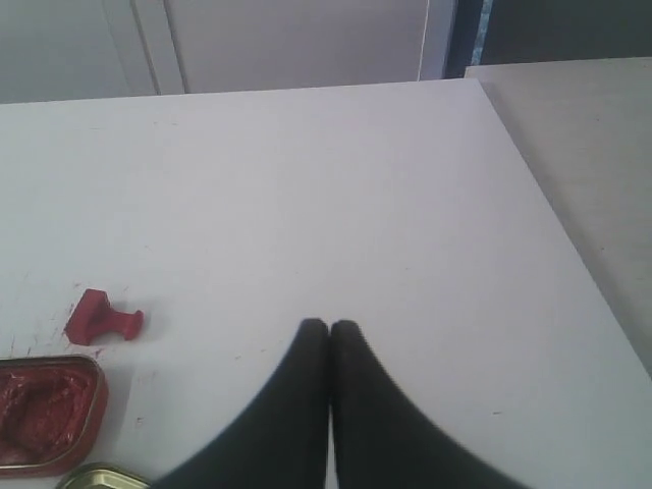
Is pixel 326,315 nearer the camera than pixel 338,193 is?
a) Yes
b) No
a
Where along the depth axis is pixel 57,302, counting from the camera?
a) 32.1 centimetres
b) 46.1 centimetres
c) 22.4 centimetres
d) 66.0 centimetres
b
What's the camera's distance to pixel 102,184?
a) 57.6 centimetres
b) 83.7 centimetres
a
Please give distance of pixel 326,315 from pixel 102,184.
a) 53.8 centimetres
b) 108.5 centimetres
a
